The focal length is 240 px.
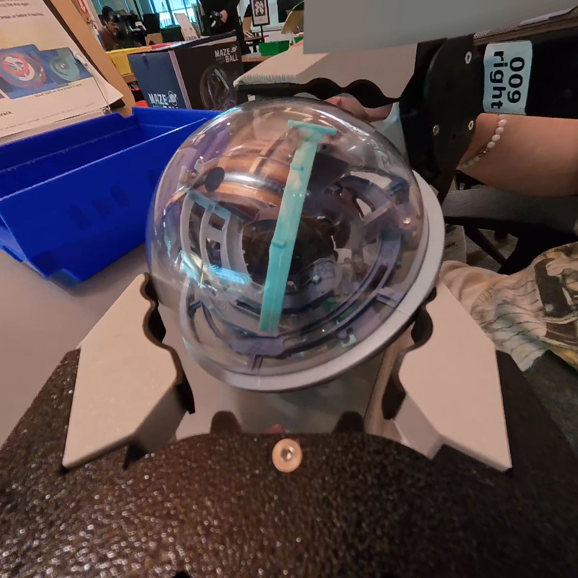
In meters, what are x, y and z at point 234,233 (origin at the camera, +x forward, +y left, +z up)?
(0.097, 0.022, 0.022)

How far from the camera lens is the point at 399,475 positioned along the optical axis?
47mm

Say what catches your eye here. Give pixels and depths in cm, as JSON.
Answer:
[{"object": "maze ball", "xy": [290, 237], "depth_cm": 8.8}]

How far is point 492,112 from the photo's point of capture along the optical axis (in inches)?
6.48

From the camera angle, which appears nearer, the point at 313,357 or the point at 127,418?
the point at 127,418

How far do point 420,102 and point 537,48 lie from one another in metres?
0.05

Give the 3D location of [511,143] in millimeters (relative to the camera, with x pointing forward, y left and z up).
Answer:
(238, -218, 143)

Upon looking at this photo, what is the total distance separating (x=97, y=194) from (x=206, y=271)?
0.24 metres

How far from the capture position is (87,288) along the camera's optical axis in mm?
268

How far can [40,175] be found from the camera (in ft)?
1.16

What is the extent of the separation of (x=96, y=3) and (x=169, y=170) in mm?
7531

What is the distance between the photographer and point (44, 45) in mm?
364

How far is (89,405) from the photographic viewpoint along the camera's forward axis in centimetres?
6.3

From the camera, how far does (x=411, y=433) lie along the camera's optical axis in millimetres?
65

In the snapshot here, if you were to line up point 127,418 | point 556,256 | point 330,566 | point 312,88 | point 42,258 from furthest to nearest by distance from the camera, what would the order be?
point 42,258 → point 556,256 → point 312,88 → point 127,418 → point 330,566

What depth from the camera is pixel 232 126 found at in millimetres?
107

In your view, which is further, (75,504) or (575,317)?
(575,317)

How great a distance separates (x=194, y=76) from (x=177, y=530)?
0.66 meters
